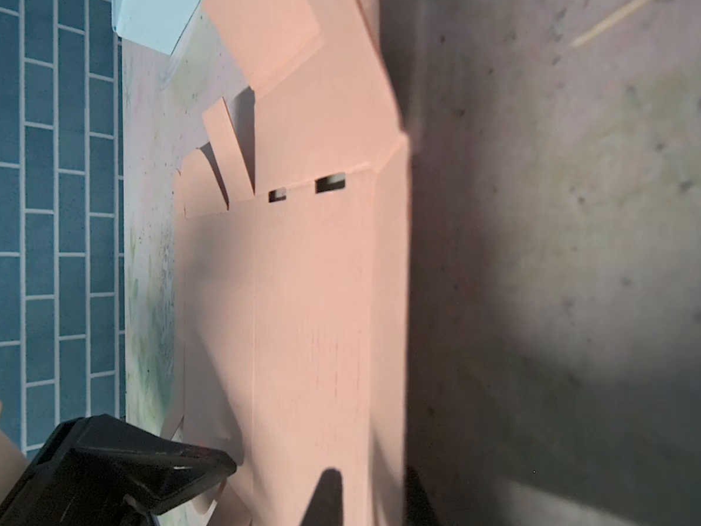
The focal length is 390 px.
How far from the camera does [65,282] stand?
0.661 m

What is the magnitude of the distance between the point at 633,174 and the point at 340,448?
10.1cm

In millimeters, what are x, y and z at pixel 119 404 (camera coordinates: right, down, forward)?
(-402, 231, 705)

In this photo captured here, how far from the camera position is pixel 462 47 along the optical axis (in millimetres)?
91

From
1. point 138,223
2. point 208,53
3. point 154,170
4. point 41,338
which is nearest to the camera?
point 208,53

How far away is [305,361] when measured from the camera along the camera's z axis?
138 mm

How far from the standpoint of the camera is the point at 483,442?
0.294ft

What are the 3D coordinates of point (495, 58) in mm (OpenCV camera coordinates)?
(31, -41, 84)

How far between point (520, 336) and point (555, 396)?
1.2 cm

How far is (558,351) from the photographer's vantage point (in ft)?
0.246

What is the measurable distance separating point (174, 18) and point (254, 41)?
0.630 feet

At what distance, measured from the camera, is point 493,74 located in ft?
0.279

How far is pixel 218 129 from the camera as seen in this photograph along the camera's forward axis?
0.202 meters

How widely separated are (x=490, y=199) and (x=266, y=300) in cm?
10.8

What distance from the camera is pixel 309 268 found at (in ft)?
0.439

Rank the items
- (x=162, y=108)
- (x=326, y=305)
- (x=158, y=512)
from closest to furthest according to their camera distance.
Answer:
(x=326, y=305), (x=158, y=512), (x=162, y=108)

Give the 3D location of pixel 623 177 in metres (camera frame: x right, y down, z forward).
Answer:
(0.046, -0.013, 0.065)

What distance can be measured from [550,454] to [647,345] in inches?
1.10

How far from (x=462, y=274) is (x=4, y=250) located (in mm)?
761

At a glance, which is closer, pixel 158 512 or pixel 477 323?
pixel 477 323

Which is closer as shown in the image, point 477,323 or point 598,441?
point 598,441

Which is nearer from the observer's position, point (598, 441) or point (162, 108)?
point (598, 441)

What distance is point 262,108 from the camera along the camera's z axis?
0.543 ft
